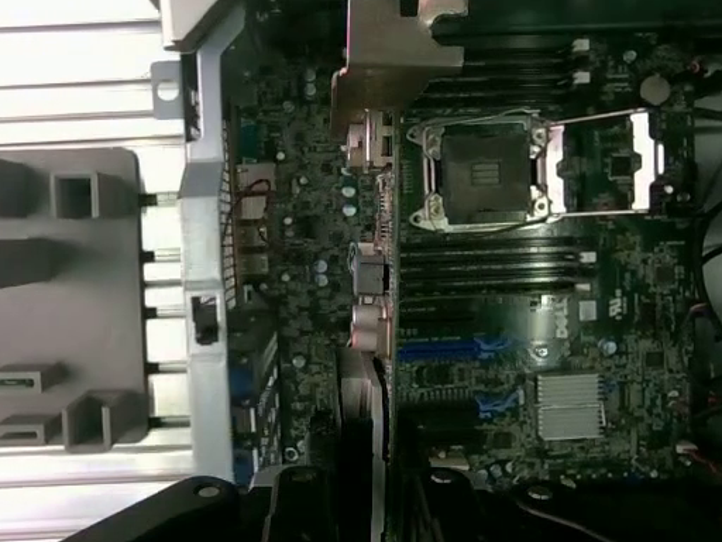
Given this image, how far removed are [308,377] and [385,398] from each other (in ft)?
0.81

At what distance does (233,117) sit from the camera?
1.117 ft

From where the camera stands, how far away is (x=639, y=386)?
15.30 inches

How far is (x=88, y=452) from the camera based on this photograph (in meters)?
0.35

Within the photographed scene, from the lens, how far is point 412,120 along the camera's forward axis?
368 millimetres

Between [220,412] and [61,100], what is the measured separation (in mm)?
278

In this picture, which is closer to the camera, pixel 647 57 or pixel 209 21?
pixel 209 21

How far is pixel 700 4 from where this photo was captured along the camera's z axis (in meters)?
0.33

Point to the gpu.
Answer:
[367, 342]

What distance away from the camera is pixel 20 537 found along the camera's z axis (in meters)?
0.39

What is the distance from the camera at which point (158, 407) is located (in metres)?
0.39

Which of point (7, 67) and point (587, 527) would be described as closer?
point (587, 527)

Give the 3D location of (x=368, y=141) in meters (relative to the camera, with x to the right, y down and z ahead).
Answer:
(0.002, -0.033, 0.140)

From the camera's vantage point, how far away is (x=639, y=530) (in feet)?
0.29

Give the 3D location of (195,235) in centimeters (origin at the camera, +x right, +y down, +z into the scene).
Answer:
(-6.6, -1.4, 21.9)

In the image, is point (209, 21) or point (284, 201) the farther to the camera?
point (284, 201)

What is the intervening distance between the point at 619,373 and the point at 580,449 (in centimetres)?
5.9

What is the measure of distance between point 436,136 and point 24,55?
0.29 m

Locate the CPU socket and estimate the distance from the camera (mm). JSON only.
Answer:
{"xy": [480, 172], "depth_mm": 370}
